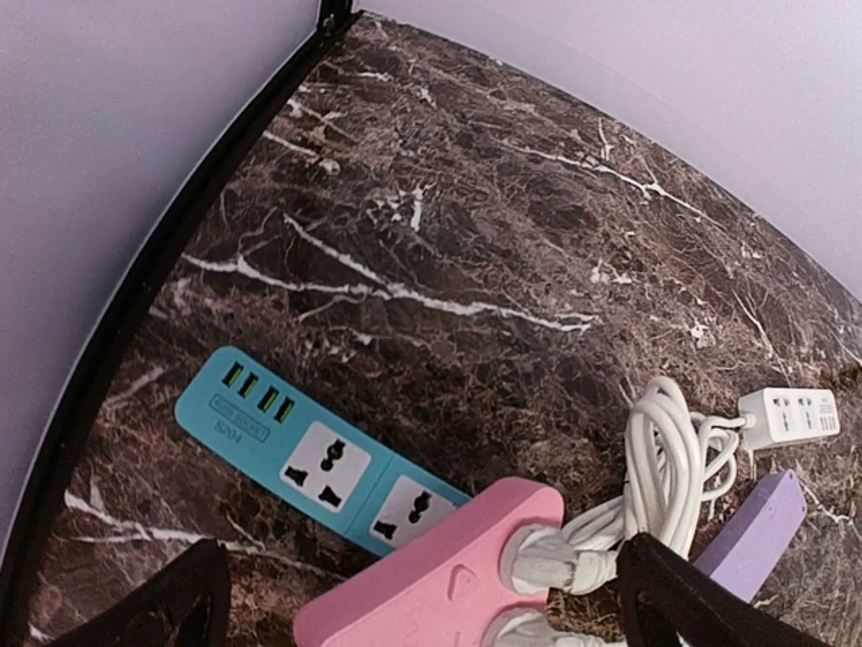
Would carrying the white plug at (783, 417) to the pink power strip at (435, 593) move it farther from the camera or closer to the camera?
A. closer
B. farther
A.
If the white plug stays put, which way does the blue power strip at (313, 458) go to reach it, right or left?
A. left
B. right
B.
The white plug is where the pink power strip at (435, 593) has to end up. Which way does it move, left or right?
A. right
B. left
A.
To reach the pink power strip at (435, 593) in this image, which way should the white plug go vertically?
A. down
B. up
A.
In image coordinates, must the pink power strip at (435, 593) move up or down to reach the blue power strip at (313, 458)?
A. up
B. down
A.
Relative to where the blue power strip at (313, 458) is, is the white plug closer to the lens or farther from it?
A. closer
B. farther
B.
